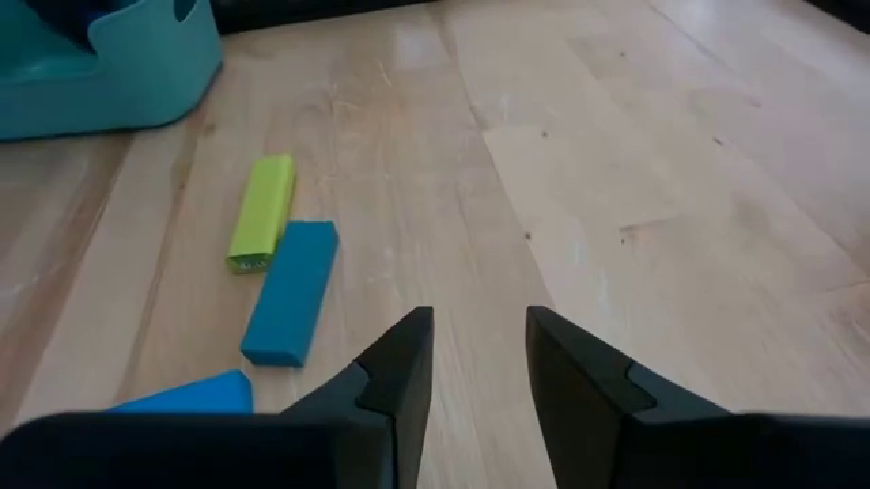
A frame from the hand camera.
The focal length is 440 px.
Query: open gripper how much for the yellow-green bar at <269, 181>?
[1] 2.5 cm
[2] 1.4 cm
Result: 1
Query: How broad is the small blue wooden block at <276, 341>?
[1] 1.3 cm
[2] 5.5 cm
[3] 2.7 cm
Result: 3
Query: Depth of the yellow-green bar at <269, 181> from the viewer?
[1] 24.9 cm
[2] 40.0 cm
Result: 1
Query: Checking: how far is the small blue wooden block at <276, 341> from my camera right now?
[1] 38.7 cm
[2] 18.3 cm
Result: 2
